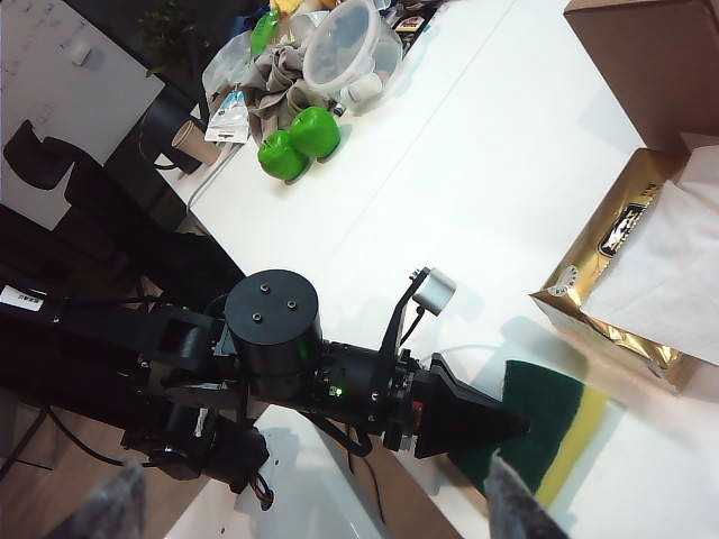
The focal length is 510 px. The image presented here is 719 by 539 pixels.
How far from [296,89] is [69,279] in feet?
10.599

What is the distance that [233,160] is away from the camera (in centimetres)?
120.8

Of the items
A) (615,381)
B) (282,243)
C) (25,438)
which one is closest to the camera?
(615,381)

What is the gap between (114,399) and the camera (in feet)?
1.453

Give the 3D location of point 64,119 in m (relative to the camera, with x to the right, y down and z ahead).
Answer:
(-1.804, -0.888, 3.071)

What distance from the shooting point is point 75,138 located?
10.283 feet

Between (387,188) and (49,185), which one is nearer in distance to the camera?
(387,188)

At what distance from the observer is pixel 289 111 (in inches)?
35.96

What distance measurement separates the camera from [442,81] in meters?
0.716

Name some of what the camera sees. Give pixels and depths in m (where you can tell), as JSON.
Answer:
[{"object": "sponge", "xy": [556, 427], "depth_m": 0.341}, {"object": "tissue pack", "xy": [629, 264], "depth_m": 0.318}, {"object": "box", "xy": [663, 57], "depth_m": 0.281}, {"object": "clear plastic tub", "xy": [351, 46]}, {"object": "paper cup", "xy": [192, 142], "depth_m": 1.285}]

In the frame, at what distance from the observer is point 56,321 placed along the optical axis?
1.181 ft

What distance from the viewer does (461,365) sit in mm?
445

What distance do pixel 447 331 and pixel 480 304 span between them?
40 mm

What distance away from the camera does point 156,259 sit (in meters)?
1.746

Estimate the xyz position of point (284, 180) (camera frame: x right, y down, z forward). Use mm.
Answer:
(-145, -156, 909)

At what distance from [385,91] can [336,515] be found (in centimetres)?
62.8

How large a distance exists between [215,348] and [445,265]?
0.257 metres

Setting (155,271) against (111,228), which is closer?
(111,228)
